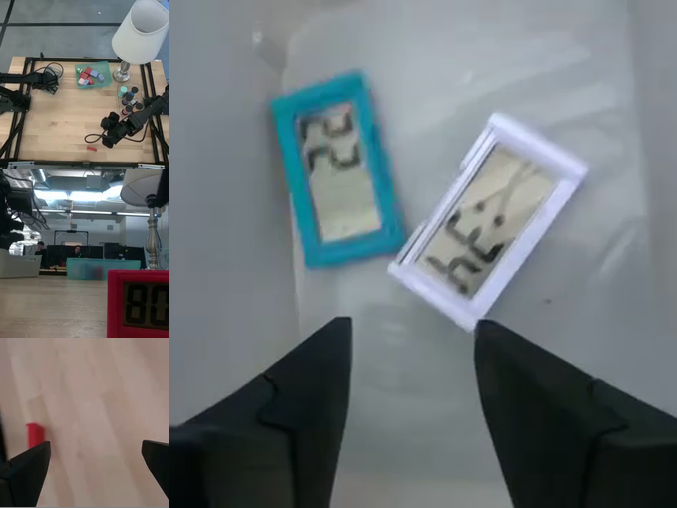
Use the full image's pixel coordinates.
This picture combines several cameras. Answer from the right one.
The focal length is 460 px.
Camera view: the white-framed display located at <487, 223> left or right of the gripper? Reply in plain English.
To reach the white-framed display located at <487, 223>, the hand has to go right.
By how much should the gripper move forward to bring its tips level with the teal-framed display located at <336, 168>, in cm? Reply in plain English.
The approach depth from the fingertips to the teal-framed display located at <336, 168> is about 6.5 cm.
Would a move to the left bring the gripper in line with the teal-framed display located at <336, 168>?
yes
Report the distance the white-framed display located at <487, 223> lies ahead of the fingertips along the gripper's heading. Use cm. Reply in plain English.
For the fingertips to be even with the white-framed display located at <487, 223>, the arm must advance 4.5 cm.
